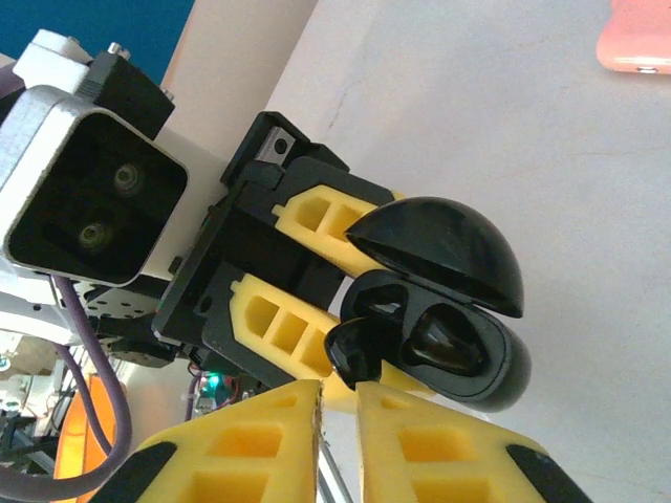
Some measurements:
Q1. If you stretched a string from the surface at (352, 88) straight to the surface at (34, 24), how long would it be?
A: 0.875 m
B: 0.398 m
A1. B: 0.398 m

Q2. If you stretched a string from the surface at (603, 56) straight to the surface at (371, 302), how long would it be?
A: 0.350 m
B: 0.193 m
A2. B: 0.193 m

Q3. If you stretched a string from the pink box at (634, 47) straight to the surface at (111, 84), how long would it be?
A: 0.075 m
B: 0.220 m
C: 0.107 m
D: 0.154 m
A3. B: 0.220 m

